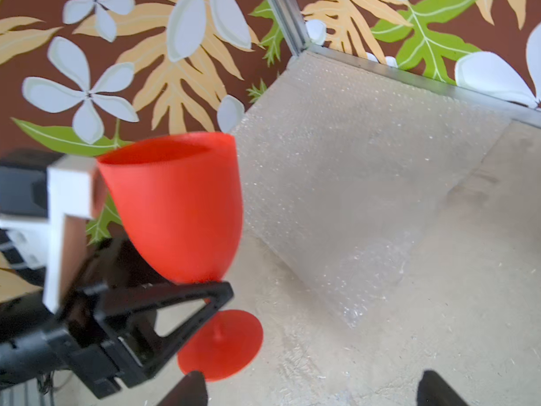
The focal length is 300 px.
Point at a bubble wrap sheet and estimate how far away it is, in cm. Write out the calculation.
Position in the image: (357, 147)
Opposite edges: (280, 257), (401, 83)
Size in the image = √((401 − 280)² + (257 − 83)²) = 212 px
Real size ≈ 30.6 cm
Depth = focal length × real size / size in the image = 300 × 30.6 / 212 = 43.3 cm
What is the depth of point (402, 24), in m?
0.437
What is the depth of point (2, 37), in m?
0.385
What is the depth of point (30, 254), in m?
0.188
